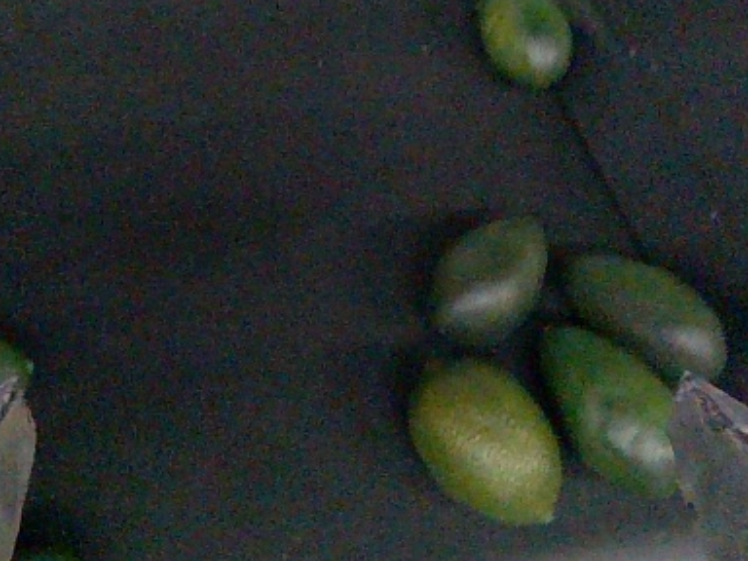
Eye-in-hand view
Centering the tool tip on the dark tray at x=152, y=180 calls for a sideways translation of 90 mm left.
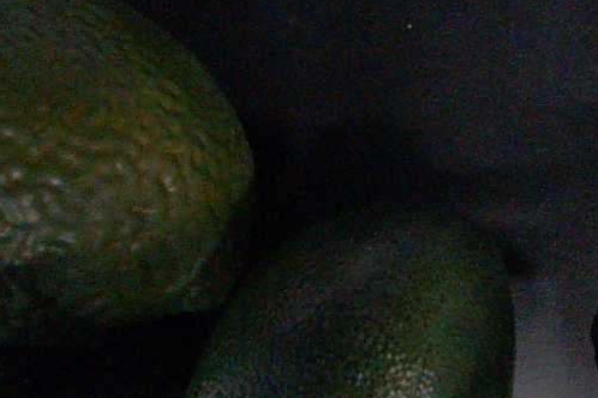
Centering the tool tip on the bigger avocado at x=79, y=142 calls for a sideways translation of 44 mm left.
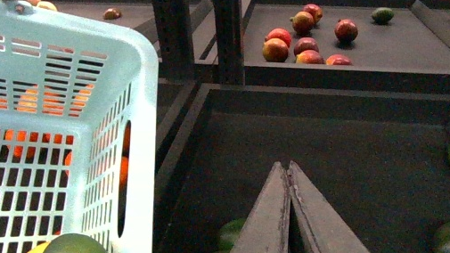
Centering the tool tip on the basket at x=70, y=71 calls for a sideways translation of 191 mm left.
